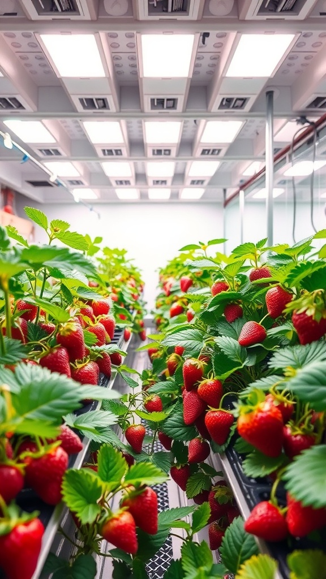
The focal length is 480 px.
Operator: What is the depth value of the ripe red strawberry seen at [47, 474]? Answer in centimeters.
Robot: Depth: 41.4 cm.
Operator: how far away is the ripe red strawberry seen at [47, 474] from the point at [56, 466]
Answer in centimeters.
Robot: 1.0 cm or so.
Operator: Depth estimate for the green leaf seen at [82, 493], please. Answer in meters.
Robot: Its depth is about 0.434 m.
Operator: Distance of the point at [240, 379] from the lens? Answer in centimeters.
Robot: The point at [240, 379] sits about 65.9 cm away.
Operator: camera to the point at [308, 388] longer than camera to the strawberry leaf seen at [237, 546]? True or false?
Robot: false
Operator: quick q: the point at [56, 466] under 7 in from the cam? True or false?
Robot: false
